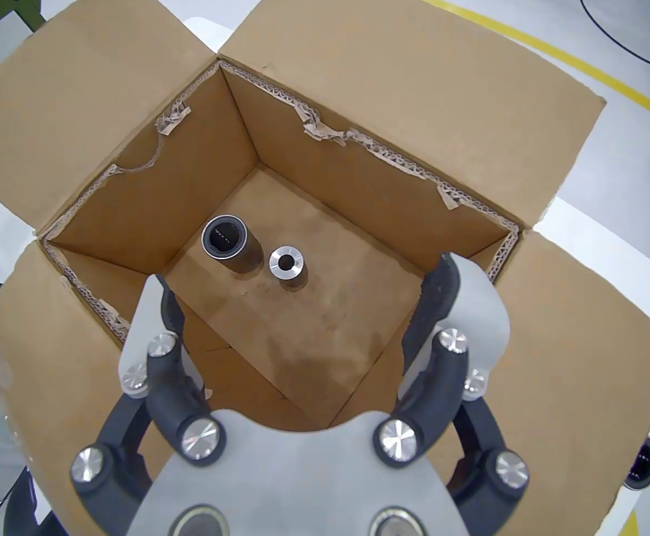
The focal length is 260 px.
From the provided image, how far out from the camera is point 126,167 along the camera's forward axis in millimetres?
217

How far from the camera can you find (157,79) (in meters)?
0.210

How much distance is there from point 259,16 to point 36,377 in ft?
1.172

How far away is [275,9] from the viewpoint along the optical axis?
224mm

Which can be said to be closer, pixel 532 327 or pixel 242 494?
pixel 242 494

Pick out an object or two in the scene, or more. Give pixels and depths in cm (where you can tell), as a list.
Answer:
- open cardboard box [409, 89]: 19.7 cm
- dark cylinder [228, 244]
- smaller silver bushing [287, 263]: 29.7 cm

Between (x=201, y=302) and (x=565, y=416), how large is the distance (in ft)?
1.153

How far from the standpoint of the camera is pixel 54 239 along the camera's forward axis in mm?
196

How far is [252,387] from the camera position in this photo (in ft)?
0.846

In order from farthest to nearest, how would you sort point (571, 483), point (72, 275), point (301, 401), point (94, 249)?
point (301, 401) > point (94, 249) > point (72, 275) > point (571, 483)

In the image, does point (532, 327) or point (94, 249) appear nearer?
point (532, 327)

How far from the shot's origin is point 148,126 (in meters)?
0.212

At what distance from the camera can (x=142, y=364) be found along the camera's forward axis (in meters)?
0.080

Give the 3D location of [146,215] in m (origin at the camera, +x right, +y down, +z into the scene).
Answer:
(-0.193, -0.056, 0.265)

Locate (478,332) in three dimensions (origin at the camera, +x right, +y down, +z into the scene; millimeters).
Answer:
(47, 20, 82)

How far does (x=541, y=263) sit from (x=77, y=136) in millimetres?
368

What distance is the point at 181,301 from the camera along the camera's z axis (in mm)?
321

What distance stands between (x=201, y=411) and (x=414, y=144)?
0.204 meters
